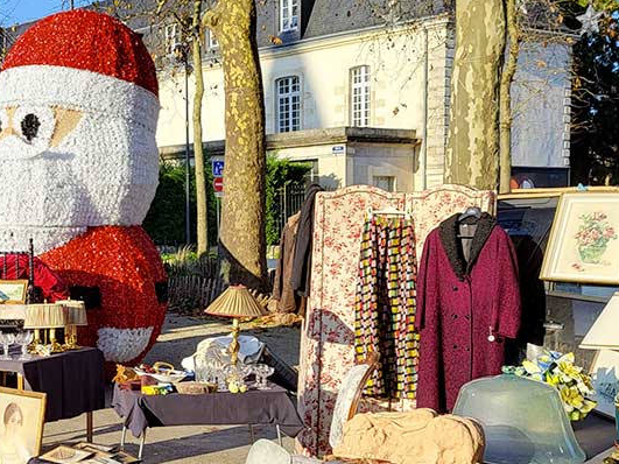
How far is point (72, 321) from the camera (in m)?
7.37
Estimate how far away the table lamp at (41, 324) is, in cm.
715.6
